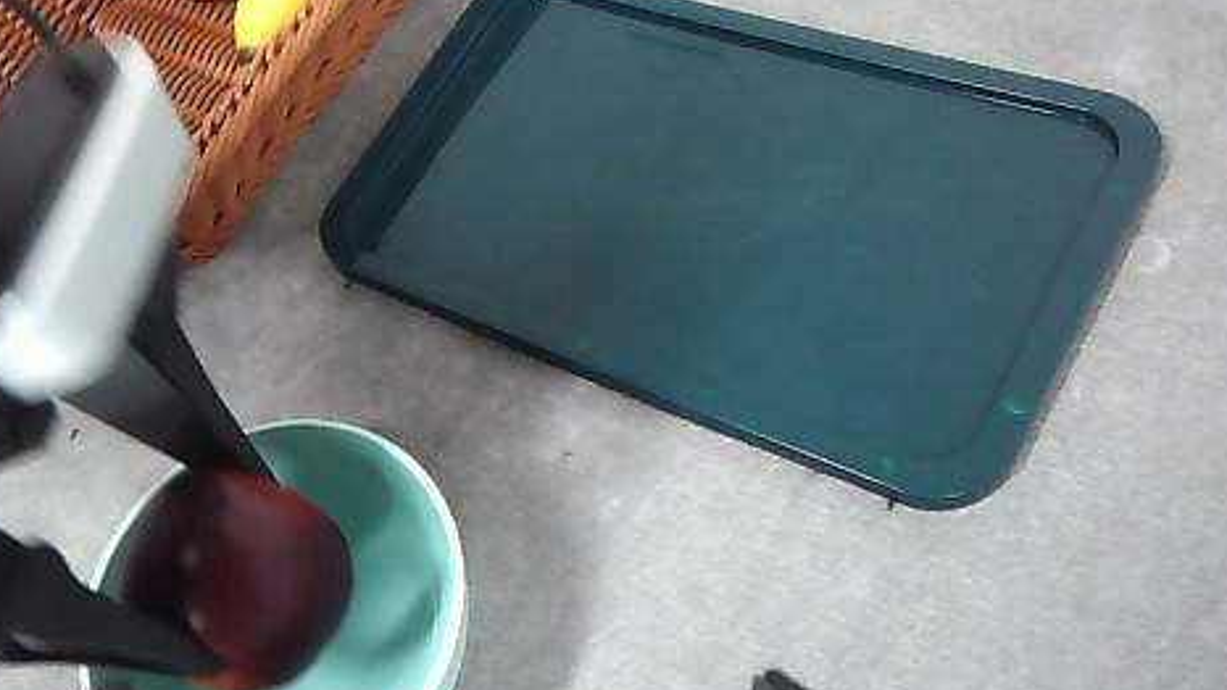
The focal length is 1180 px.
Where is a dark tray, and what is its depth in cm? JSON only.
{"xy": [835, 248], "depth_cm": 40.6}
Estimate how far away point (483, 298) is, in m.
0.44
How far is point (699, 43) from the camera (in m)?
0.47
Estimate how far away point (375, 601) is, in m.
0.39
